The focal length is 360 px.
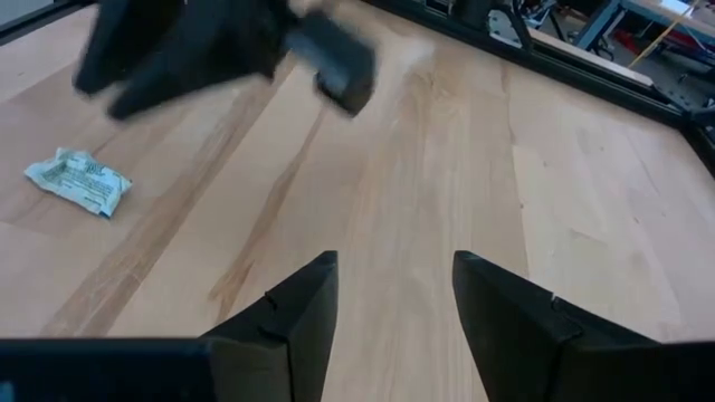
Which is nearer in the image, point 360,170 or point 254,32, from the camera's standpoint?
point 254,32

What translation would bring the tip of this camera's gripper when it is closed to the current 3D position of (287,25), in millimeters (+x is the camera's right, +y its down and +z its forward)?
(-41, -95, 46)

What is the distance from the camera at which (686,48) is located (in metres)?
3.227

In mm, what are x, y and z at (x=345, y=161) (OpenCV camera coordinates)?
(-11, -33, 285)

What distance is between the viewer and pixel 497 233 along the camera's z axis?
28.4 cm

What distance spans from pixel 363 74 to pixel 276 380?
0.124 metres

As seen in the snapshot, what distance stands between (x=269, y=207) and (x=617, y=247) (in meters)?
0.299

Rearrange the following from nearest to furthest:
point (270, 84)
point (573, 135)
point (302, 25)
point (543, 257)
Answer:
1. point (302, 25)
2. point (543, 257)
3. point (270, 84)
4. point (573, 135)

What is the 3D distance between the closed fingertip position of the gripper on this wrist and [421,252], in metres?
0.145

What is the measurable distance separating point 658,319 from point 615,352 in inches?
12.12

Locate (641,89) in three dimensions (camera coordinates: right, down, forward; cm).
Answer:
(42.9, -17.2, 54.6)

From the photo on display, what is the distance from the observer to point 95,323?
16.7 centimetres

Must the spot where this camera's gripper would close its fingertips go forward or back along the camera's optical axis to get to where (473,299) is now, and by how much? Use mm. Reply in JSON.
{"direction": "back", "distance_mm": 18}

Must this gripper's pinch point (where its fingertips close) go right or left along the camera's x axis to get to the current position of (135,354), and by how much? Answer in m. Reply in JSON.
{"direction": "left", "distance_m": 0.032}

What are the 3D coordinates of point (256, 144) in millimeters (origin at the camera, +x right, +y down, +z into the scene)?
(-76, -43, 268)

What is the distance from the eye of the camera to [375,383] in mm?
186

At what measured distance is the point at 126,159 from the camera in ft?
0.747

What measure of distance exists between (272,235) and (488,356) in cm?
16.4

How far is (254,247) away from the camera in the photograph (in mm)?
215

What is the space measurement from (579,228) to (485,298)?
0.937 feet

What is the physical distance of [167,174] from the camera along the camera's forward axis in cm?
22.9

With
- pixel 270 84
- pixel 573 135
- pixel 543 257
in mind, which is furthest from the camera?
pixel 573 135

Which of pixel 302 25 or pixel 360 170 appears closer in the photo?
pixel 302 25

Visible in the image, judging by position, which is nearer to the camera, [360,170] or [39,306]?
[39,306]

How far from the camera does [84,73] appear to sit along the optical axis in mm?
165

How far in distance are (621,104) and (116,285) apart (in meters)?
0.637

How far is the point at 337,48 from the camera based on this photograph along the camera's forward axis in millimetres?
140
